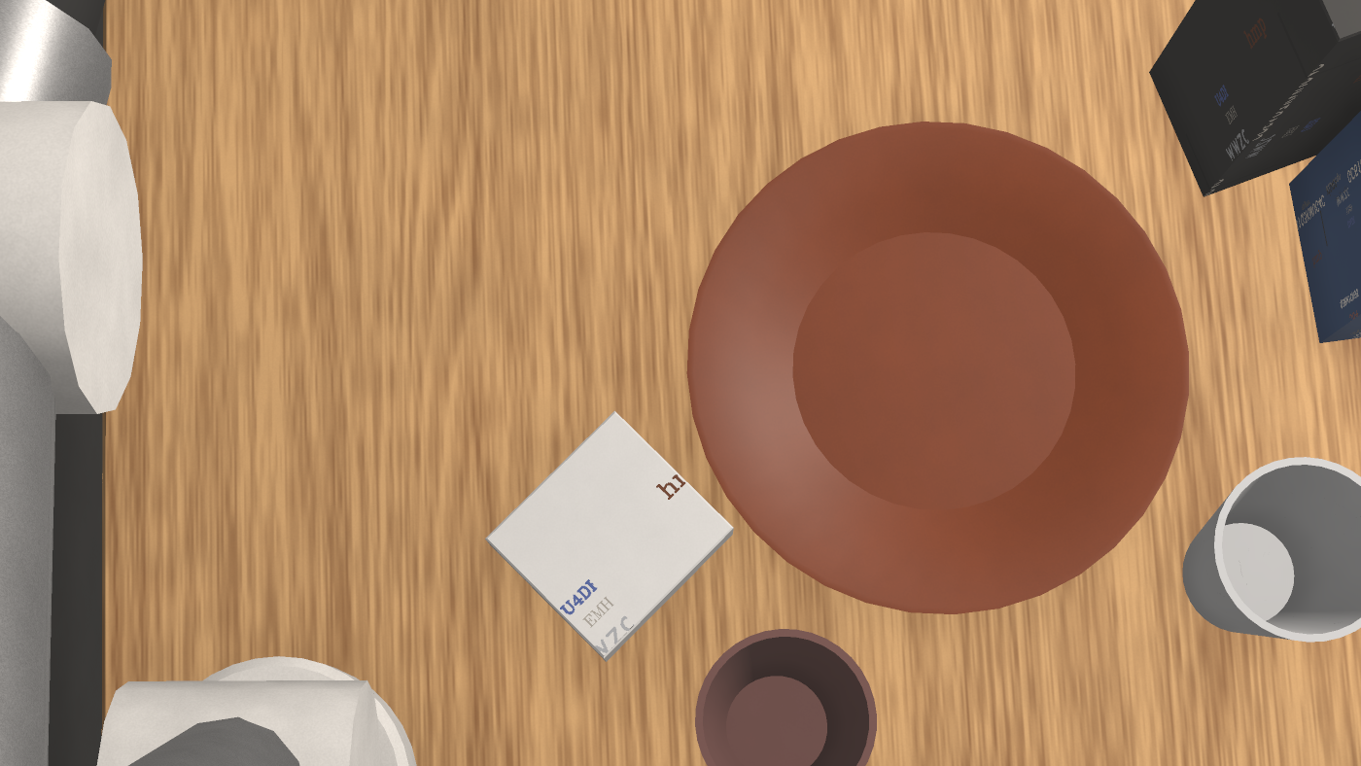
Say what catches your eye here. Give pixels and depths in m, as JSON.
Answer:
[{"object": "cup", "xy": [785, 704], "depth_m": 0.937}, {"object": "box", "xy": [610, 536], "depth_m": 0.927}]

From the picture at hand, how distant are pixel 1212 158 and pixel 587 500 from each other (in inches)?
12.11

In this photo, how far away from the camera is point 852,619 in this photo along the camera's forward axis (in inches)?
37.30

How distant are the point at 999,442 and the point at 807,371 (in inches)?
3.52

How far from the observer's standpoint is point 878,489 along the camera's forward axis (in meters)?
0.954

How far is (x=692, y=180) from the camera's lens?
983 mm

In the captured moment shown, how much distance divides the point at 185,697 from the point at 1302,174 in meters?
0.522

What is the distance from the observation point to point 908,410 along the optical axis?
37.79 inches

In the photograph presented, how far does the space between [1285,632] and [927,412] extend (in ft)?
0.623

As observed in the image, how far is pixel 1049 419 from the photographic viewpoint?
959 millimetres

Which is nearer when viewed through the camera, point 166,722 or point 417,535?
point 166,722

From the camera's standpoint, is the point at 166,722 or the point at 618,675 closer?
the point at 166,722

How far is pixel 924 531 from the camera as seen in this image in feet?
3.105

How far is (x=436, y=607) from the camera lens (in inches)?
37.36

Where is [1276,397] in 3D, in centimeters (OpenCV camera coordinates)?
(26.2, 0.6, 96.4)

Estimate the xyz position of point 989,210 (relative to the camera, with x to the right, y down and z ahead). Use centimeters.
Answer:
(13.7, -7.6, 97.1)

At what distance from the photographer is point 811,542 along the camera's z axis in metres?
0.937
